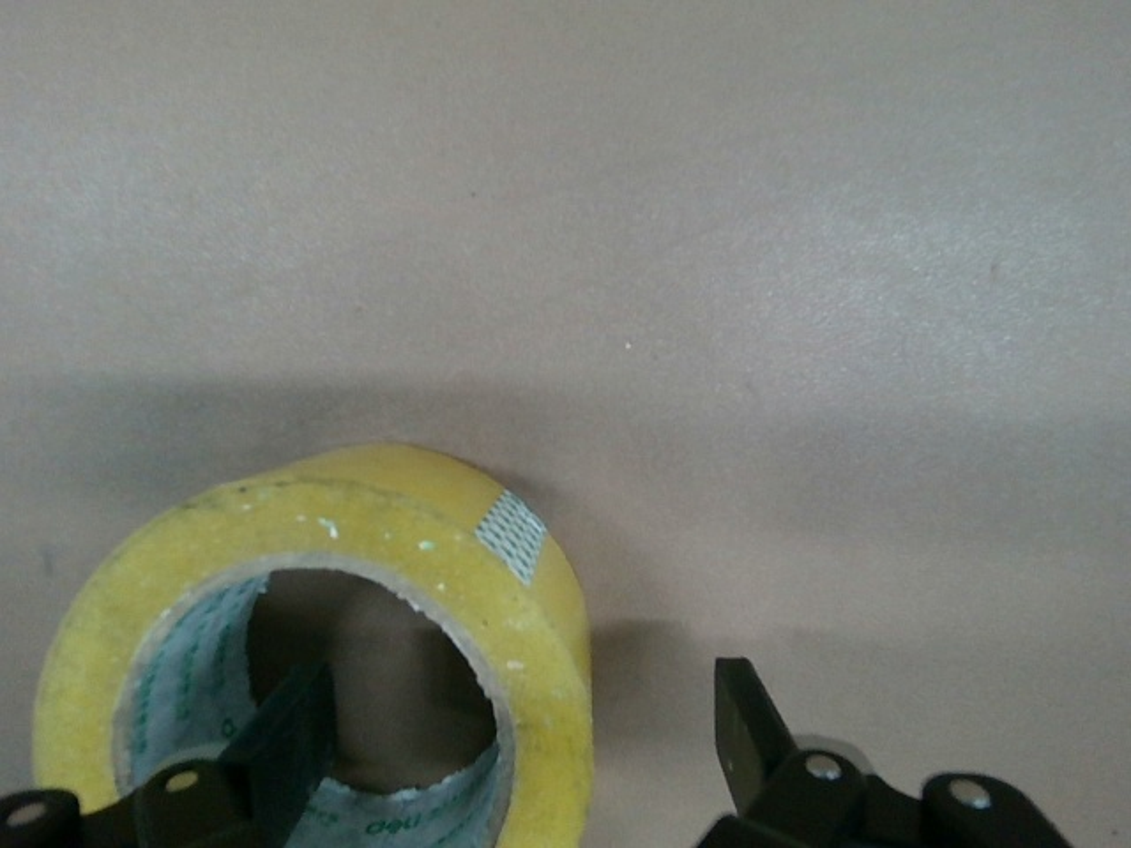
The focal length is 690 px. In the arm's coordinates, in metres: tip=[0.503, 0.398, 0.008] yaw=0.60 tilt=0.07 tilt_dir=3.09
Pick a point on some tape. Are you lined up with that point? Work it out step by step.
Tape: at (144, 684)
Where the gripper would land: (524, 675)
Gap right in the image ≈ -0.071 m
Gap up in the image ≈ 0.013 m
Image right, in the arm's axes = (cos(yaw), sin(yaw)) = (cos(0.60), sin(0.60)) = (0.825, 0.565)
Image up, in the arm's axes = (-sin(yaw), cos(yaw)) = (-0.565, 0.825)
Move = gap right × image right + gap up × image up = -0.071 × (0.825, 0.565) + 0.013 × (-0.565, 0.825) = (-0.066, -0.029) m
Goal = tip + move = (0.503, 0.398) + (-0.066, -0.029) = (0.437, 0.369) m
Distance to move = √((-0.066)² + (-0.029)²) = 0.072 m
Lined up (within 0.02 m)? 0.072 ≥ 0.02, so no
